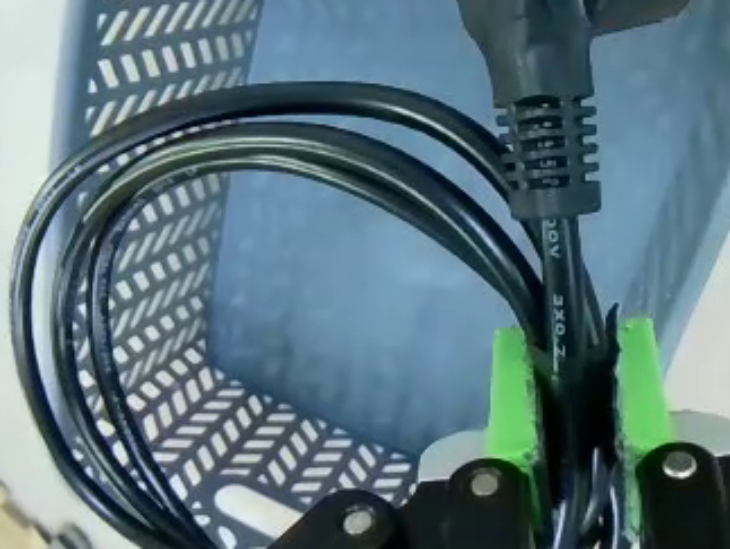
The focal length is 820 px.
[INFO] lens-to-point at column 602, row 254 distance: 34.6 cm.
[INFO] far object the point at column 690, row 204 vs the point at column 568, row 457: The point at column 690, row 204.
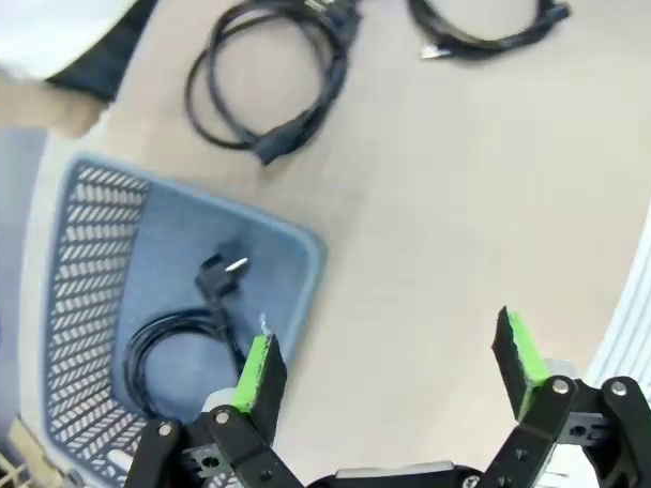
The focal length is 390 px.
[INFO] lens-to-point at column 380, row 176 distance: 35.0 cm.
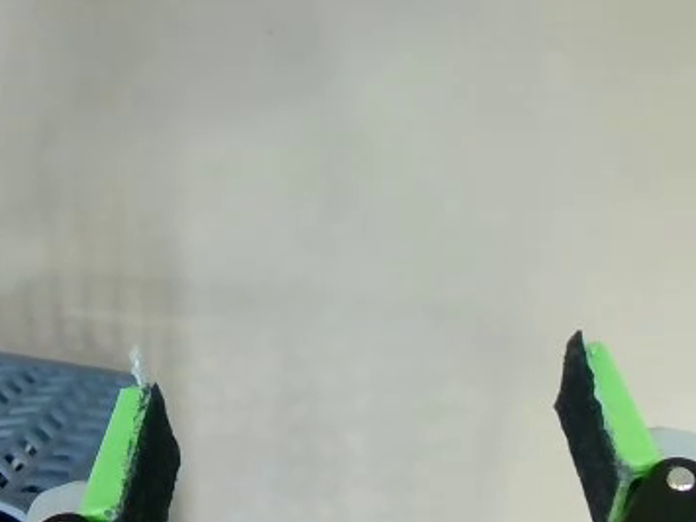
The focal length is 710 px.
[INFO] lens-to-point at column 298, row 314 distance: 31.1 cm.
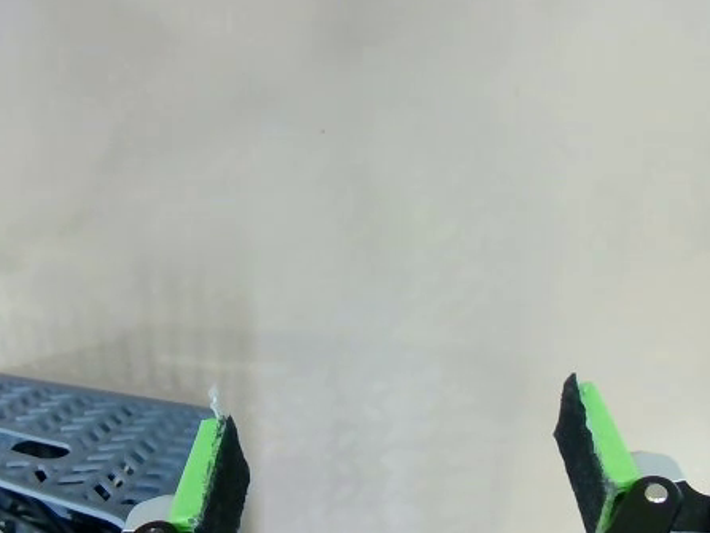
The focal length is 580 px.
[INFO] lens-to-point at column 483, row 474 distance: 31.1 cm.
